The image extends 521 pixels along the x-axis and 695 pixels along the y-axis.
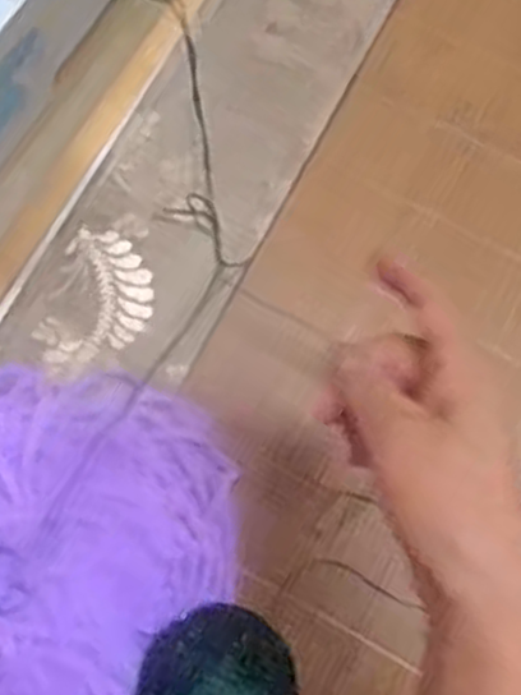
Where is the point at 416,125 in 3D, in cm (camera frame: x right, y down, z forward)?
(10.3, -14.6, 60.2)

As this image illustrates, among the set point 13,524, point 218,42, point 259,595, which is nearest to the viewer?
point 13,524

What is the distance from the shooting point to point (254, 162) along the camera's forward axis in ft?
1.971

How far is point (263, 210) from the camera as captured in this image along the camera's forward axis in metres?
0.594

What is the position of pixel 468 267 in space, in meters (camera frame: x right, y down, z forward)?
(0.130, -0.051, 0.585)

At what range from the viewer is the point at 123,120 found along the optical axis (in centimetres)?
60.4

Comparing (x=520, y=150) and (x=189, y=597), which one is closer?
(x=189, y=597)

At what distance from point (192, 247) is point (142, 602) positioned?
0.212 m

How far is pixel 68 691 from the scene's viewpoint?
1.521 feet

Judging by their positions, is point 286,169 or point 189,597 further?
point 286,169

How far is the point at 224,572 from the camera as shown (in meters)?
0.524

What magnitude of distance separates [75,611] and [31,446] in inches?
3.26

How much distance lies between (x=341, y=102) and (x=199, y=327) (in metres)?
0.175

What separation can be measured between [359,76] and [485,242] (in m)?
0.139

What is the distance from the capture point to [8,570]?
0.458m

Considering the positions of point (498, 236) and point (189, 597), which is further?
point (498, 236)

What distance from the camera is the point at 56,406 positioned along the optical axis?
0.508 m

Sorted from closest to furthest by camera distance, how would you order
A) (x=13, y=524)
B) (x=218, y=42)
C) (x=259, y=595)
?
1. (x=13, y=524)
2. (x=259, y=595)
3. (x=218, y=42)

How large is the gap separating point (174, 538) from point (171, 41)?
1.072 feet

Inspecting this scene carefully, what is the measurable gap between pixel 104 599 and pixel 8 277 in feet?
0.701

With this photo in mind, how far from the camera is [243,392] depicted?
57.3cm

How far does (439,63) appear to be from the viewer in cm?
61.4

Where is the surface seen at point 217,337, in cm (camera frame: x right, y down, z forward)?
(-2.6, -0.8, 58.1)
